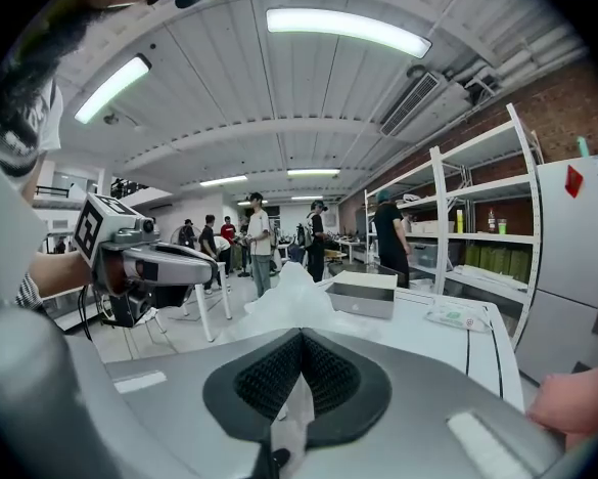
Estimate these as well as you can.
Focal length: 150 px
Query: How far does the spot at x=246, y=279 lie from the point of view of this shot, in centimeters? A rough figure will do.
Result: Roughly 364 cm.
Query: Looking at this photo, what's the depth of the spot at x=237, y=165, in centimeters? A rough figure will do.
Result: Roughly 358 cm.
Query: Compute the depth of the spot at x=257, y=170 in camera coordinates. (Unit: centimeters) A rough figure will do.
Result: Roughly 403 cm.
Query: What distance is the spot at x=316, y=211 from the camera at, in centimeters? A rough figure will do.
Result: Roughly 251 cm.
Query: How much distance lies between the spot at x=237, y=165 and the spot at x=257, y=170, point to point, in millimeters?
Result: Roughly 590 mm.
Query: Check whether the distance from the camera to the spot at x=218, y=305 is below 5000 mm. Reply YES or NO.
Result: YES.
